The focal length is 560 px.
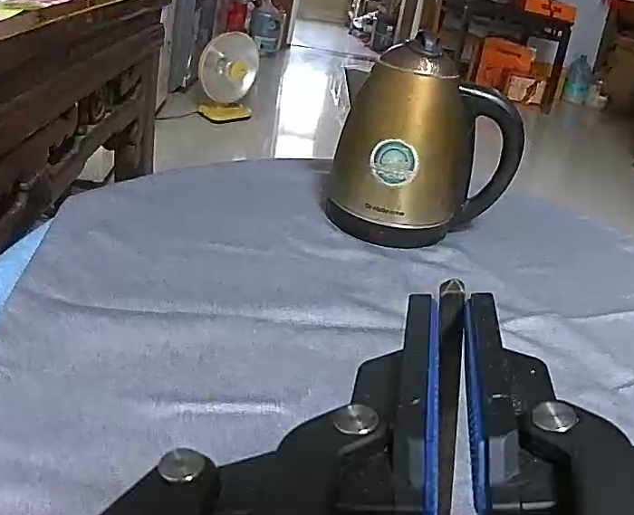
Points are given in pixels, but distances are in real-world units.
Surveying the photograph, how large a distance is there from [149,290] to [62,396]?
0.479 ft

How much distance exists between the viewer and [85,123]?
0.696m

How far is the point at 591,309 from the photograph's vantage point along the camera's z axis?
0.541 m

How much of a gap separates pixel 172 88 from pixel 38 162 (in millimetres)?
2393

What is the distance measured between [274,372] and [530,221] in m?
0.465

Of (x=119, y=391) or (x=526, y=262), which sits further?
(x=526, y=262)

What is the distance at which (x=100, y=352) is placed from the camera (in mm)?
404

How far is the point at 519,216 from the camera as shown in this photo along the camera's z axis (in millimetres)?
734

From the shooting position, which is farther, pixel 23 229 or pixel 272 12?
pixel 272 12

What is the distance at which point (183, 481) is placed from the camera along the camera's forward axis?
7.3 centimetres

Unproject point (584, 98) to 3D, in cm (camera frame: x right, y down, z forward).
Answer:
(223.5, -132.0, 415.1)

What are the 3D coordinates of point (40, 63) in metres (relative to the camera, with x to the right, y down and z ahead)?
(-0.295, -0.180, 0.498)

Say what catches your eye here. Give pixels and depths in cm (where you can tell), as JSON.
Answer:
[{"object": "thin dark metal utensil", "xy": [446, 497]}, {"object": "brass electric kettle", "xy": [418, 148], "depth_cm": 56.8}, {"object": "grey cloth", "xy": [224, 325], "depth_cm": 45.9}]

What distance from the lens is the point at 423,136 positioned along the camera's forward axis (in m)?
0.565

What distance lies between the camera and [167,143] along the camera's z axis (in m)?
2.270

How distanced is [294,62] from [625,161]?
2.378 meters

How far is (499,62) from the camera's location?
386.0 centimetres
